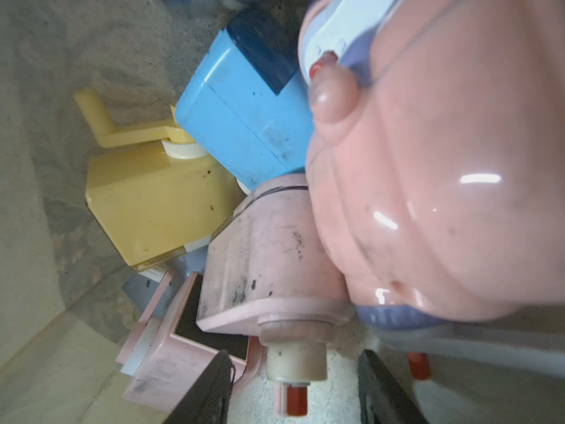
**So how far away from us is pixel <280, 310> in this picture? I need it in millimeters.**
Roughly 74 millimeters.

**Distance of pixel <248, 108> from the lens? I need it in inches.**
Roughly 3.7 inches.

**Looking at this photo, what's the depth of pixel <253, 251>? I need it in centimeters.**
Roughly 8.7 centimeters.

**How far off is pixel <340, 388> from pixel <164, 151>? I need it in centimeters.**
Roughly 14.3 centimeters.

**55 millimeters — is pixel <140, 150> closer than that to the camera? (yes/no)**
No.

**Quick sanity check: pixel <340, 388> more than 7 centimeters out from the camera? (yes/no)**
Yes.

